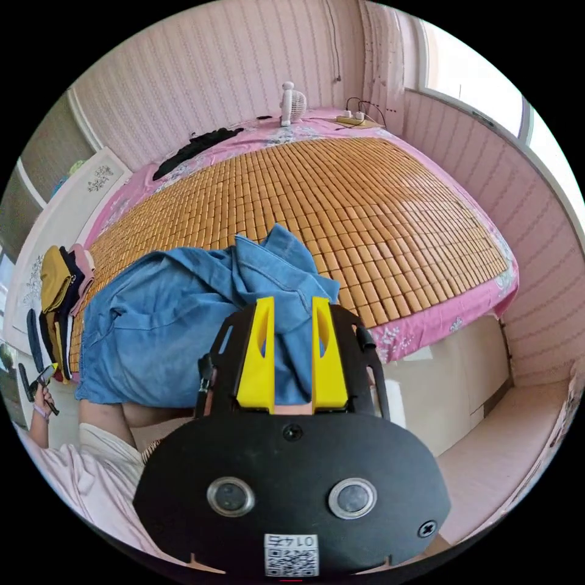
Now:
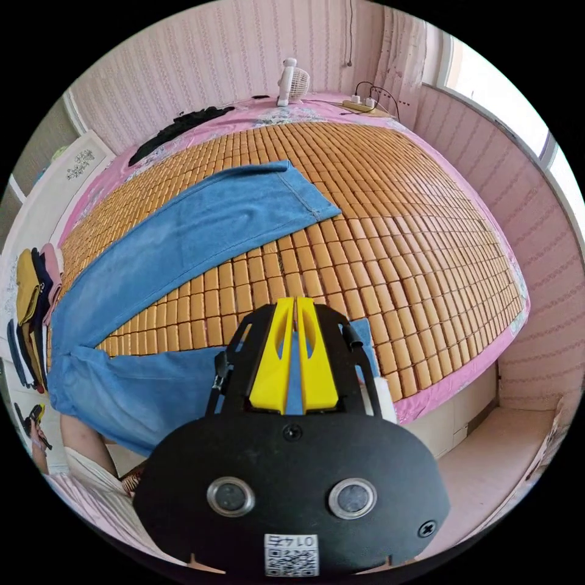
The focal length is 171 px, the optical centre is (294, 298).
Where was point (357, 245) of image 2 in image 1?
[352, 223]
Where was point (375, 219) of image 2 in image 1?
[364, 207]
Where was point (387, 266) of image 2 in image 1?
[374, 235]
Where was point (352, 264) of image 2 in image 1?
[350, 234]
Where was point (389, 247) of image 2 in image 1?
[375, 223]
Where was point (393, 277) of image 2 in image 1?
[379, 241]
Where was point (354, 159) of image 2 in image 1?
[348, 167]
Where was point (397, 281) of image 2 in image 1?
[382, 243]
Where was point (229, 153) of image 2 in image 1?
[251, 169]
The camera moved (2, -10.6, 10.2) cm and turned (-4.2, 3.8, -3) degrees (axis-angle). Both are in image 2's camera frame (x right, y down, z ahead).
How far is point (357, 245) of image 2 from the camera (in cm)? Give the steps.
Same point in image 1: (352, 223)
Lens distortion: too large to triangulate
Depth ~ 24.8 cm
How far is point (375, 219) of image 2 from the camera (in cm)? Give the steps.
Same point in image 1: (364, 207)
Lens distortion: too large to triangulate
Depth ~ 26.1 cm
